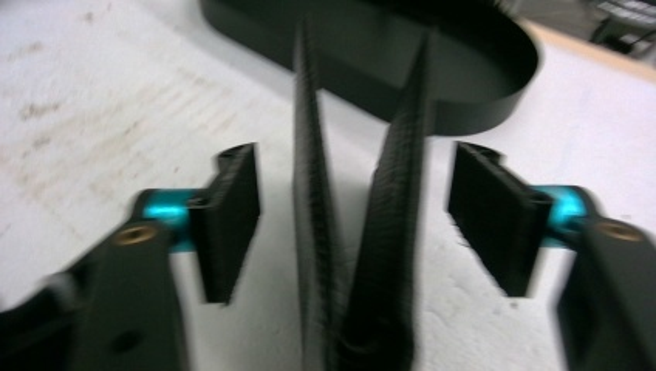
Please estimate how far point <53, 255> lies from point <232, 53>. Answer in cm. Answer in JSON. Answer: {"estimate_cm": 18.0}
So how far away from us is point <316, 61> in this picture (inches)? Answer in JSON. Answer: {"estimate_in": 8.8}
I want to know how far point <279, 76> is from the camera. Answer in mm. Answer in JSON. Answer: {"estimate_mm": 247}
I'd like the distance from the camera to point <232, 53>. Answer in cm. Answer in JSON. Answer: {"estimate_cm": 26.0}
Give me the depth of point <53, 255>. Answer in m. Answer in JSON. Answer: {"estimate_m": 0.156}
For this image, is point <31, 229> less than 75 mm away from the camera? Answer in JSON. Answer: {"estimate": false}
